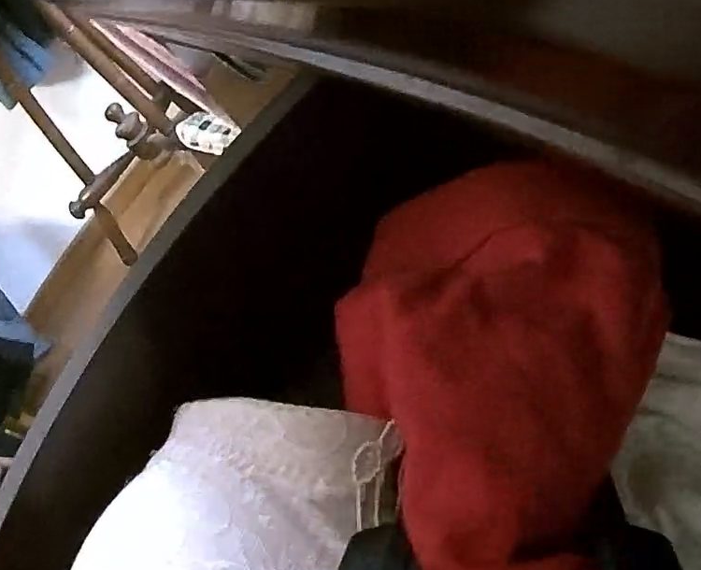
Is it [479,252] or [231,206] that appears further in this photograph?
[231,206]

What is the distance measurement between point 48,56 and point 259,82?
110.2 cm

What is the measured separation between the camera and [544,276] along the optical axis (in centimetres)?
11.3

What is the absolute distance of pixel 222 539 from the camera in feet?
0.359

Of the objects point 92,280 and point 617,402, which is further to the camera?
point 92,280

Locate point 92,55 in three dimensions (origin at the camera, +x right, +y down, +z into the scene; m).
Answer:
(-0.557, -0.465, 1.035)

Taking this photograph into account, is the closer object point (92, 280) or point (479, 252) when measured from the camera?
point (479, 252)

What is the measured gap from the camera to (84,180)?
4.145ft

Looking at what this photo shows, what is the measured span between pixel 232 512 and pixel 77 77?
1378 mm

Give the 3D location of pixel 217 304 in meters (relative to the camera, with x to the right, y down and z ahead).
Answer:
(-0.041, 0.005, 0.173)

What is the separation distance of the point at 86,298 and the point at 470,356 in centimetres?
151.9

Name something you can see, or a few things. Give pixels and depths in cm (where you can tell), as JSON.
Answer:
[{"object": "red underwear", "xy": [507, 401], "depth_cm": 9.8}, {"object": "pale pink lace garment", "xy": [236, 515]}]

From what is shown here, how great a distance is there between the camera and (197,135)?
3.632ft

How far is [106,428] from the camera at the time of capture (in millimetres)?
165

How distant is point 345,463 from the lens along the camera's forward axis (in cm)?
12.0

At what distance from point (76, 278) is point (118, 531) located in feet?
5.046

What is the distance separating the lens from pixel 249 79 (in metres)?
0.326

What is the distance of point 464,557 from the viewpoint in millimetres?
81
